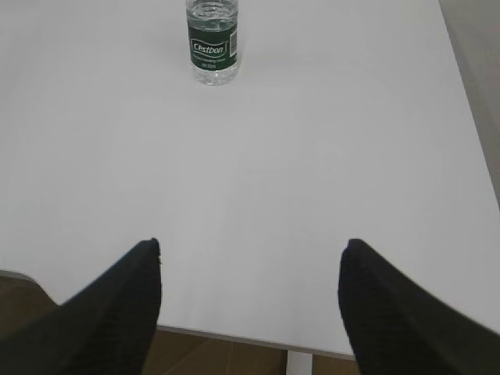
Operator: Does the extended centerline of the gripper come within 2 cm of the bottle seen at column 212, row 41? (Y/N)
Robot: N.
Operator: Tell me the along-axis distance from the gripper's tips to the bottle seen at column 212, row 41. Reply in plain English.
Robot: Looking down the gripper's axis, the fingertips are behind the bottle seen at column 212, row 41 by 37 cm.
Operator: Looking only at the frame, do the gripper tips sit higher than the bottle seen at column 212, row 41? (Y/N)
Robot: N.
